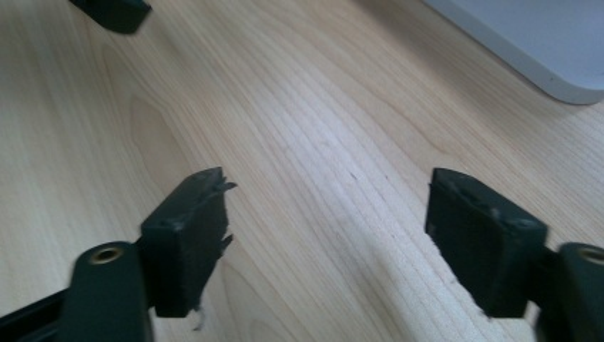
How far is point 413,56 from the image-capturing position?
19.3 centimetres

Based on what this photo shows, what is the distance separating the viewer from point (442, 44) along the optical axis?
195 mm

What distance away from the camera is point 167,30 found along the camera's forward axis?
0.224m

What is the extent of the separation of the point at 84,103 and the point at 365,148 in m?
0.186

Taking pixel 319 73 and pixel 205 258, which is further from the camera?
pixel 319 73

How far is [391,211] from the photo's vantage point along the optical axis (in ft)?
0.515

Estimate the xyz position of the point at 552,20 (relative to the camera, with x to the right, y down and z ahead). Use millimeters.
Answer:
(146, -88, 179)

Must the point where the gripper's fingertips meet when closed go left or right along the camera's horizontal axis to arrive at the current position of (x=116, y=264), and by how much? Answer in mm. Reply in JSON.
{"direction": "left", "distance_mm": 47}

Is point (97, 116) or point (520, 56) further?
point (97, 116)

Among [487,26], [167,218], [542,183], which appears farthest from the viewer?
[487,26]

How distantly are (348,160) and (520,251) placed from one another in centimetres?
10.9

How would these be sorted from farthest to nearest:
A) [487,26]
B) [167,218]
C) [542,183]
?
[487,26] → [542,183] → [167,218]

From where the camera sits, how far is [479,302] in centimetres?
7.6

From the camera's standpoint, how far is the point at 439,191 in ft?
0.300

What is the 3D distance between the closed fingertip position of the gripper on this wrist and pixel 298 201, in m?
0.053

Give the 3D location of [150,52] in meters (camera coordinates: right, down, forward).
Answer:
(-0.106, -0.084, 0.217)

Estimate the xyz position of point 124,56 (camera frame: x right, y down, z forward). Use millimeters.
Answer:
(-125, -81, 218)

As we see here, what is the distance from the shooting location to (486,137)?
0.167m

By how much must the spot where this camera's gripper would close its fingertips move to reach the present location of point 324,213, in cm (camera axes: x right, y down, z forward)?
(0.3, 1.5, 4.8)

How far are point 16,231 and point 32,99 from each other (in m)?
0.095

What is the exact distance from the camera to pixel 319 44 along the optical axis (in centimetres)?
20.4

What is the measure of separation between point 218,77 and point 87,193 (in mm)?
104

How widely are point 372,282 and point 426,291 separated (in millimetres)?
24

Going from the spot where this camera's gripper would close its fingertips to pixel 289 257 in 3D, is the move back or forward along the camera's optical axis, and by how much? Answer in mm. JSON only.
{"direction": "forward", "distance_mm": 41}

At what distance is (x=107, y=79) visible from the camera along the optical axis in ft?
0.693

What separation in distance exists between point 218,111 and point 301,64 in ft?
0.199

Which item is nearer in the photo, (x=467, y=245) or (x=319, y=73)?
(x=467, y=245)
